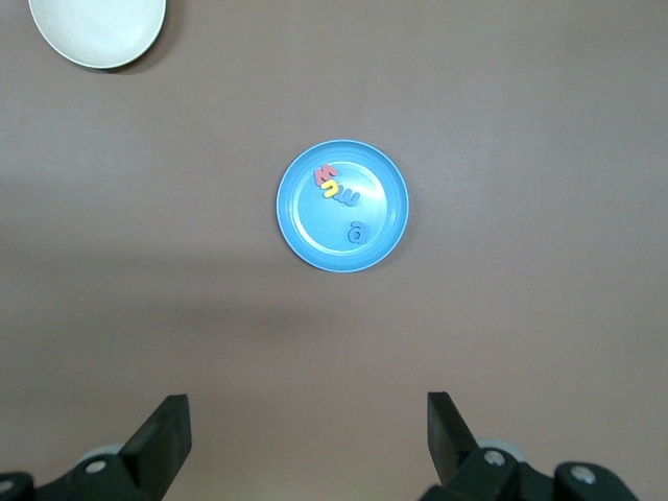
Q: Based on this photo, what's the distance between pixel [146, 192] and pixel [588, 112]?
Options: 68.8 centimeters | 122.2 centimeters
A: 68.8 centimeters
Q: How far does pixel [640, 451] lie from the point of view of this shot?
Options: 579.4 centimeters | 136.5 centimeters | 281.2 centimeters | 66.2 centimeters
A: 66.2 centimeters
Q: From where this photo was taken, how far away is pixel [588, 112]?
Options: 60.3 centimeters | 35.8 centimeters
A: 60.3 centimeters
Q: Checking: how far is pixel [551, 391] from my camera right now?
Options: 123.1 centimeters | 34.8 centimeters | 65.4 centimeters
A: 65.4 centimeters
Q: From where this photo was taken, how far away is pixel [340, 49]?
Options: 60.1 centimeters | 27.9 centimeters
A: 60.1 centimeters
Q: Along the viewing direction, how far away is pixel [447, 264]?
Options: 32.8 centimeters | 122.9 centimeters | 63.4 centimeters | 16.9 centimeters
A: 63.4 centimeters
Q: From this vantage point, how far off is pixel [146, 192]?
Options: 291.0 centimeters | 63.1 centimeters | 624.9 centimeters | 135.6 centimeters
A: 63.1 centimeters
